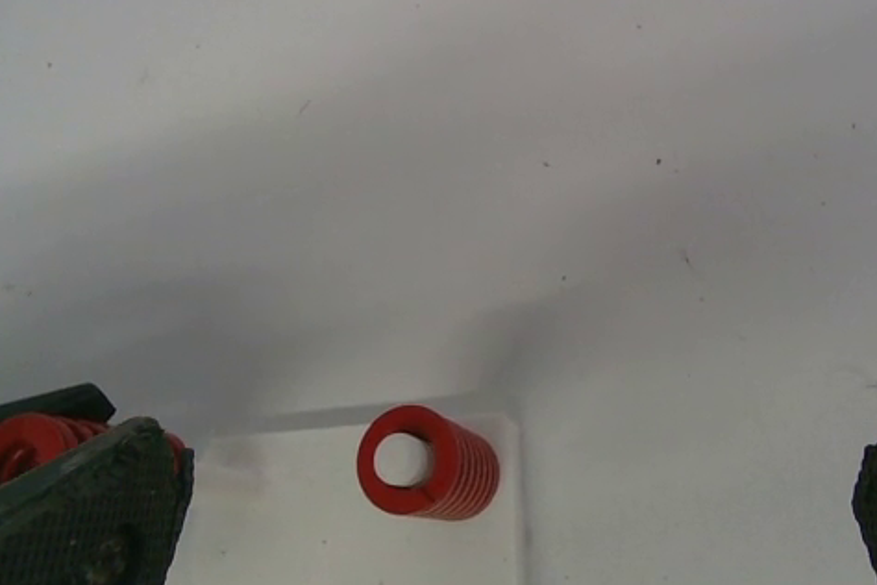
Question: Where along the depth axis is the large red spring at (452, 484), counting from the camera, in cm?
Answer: roughly 20.6 cm

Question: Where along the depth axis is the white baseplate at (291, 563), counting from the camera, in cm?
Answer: roughly 24.9 cm

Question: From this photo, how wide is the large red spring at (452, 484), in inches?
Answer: roughly 1.1 in

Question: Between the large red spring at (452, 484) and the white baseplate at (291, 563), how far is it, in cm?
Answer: roughly 8.6 cm

